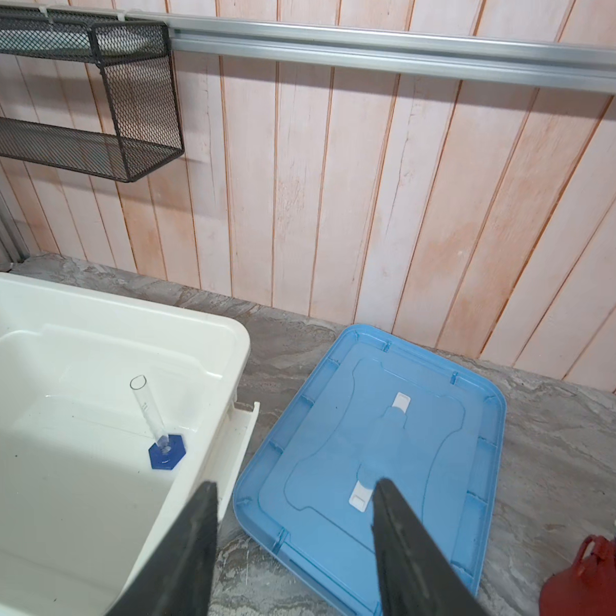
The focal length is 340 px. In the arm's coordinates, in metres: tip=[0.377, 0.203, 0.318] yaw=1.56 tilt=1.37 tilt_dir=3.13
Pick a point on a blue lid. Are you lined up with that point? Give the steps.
Blue lid: at (411, 442)
Where the gripper would land if it went straight down: below the image
Offset right in the image ≈ 0.155 m
Offset up in the image ≈ 0.192 m
Image right, in the arm's axes = (cos(yaw), sin(yaw)) = (cos(1.56), sin(1.56)) = (0.011, 1.000)
Image up, in the arm's axes = (-sin(yaw), cos(yaw)) = (-1.000, 0.011)
Move = offset right * image right + offset up * image up = 0.155 * (0.011, 1.000) + 0.192 * (-1.000, 0.011) = (-0.190, 0.157) m
Goal = tip + move = (0.377, 0.203) + (-0.190, 0.157) = (0.187, 0.360) m
Distance to move = sqrt((-0.190)^2 + 0.157^2) = 0.246 m
Lined up (within 0.02 m)? 0.246 >= 0.02, so no
